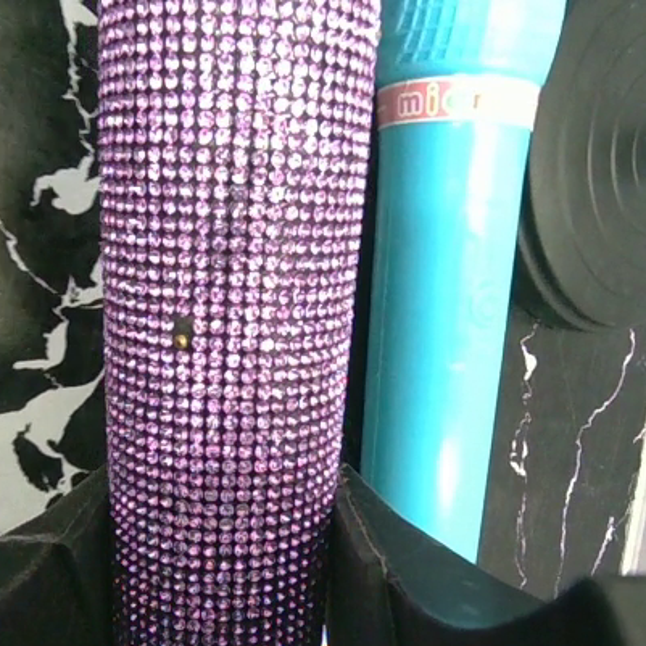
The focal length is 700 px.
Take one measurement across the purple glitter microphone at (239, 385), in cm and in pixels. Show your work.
Actual size ≈ 3.5 cm
Edge pixels: (106, 384), (343, 387)
Apparent size = √((343 − 106)² + (387 − 384)²) = 237 px
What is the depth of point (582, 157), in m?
0.199
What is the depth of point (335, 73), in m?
0.092
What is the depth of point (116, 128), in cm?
9.4
